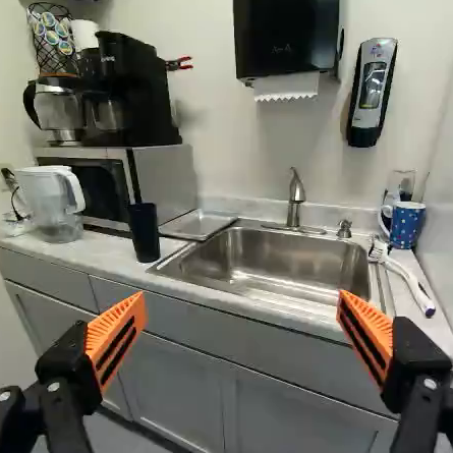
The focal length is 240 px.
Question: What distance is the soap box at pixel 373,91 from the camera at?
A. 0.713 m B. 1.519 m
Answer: A

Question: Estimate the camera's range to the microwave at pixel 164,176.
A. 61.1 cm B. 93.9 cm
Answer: B

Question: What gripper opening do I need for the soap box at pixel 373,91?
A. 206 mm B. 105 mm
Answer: B

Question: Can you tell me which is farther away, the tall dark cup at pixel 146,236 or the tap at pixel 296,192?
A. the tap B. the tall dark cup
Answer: A

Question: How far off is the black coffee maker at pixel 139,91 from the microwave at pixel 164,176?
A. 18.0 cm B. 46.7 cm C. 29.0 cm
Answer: C

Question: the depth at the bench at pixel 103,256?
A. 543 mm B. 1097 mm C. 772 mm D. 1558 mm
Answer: C

